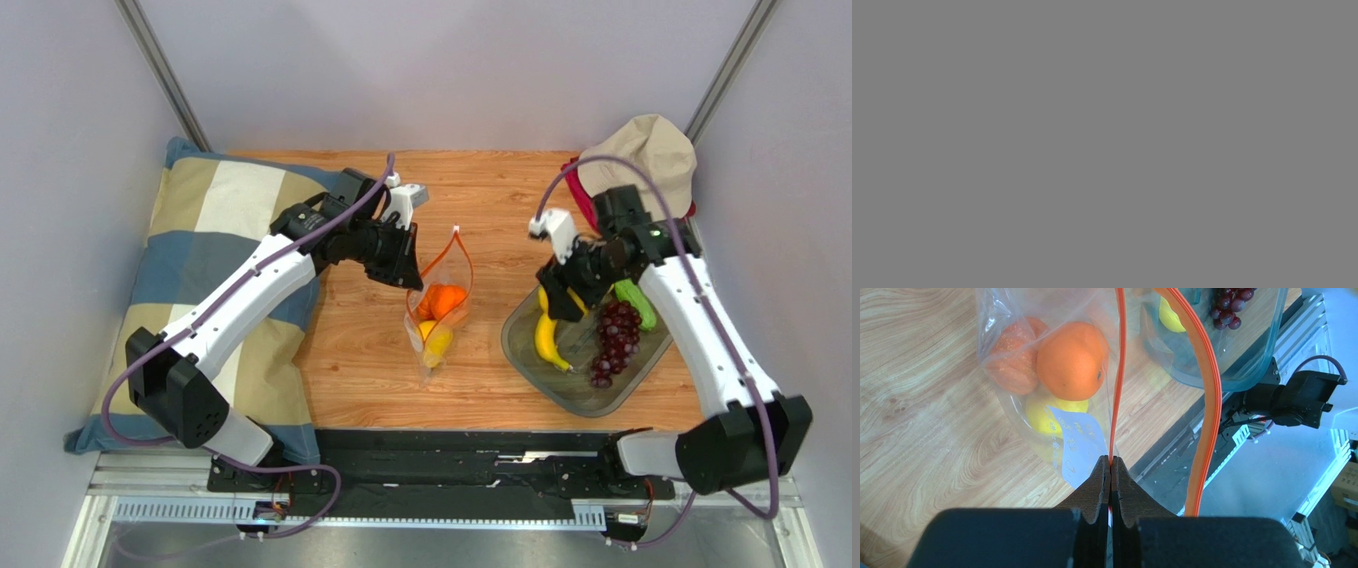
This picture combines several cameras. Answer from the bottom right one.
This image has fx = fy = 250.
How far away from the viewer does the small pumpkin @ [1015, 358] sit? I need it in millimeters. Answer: 249 millimeters
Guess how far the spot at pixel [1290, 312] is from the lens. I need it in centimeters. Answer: 54.8 centimeters
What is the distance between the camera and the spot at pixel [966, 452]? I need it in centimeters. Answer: 30.1 centimeters
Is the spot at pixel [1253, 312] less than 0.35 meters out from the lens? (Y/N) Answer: N
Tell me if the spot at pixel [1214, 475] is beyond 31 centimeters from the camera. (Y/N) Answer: Y
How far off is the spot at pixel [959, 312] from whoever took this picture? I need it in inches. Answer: 10.6 inches
